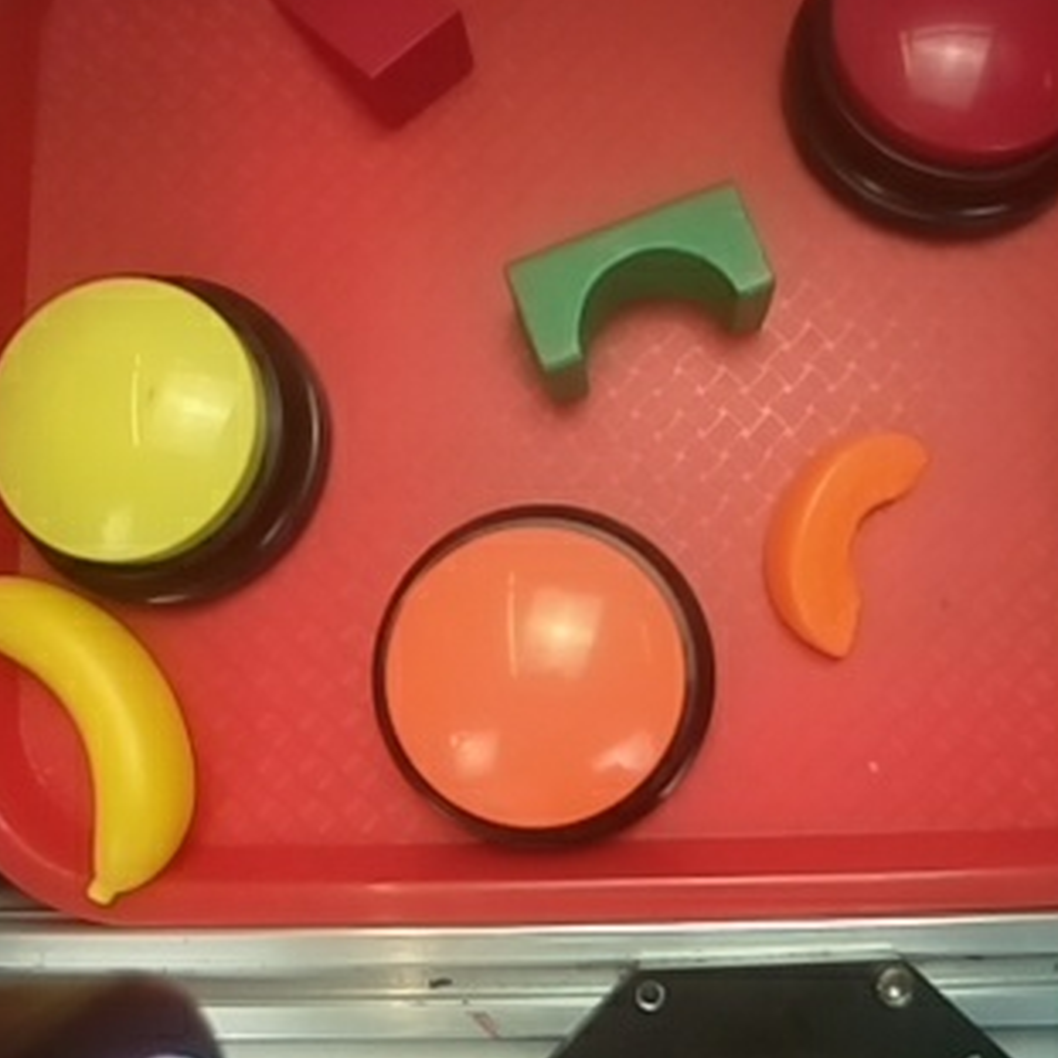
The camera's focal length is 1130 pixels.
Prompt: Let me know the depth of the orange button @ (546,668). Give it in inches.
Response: about 10.9 in

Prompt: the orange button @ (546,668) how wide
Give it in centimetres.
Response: about 8.3 cm

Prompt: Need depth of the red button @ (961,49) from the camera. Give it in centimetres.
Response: about 28.4 cm

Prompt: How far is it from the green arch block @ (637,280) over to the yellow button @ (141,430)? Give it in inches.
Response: about 5.3 in

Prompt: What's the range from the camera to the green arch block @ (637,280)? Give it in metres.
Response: about 0.301 m

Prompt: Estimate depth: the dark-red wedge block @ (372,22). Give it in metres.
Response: about 0.309 m

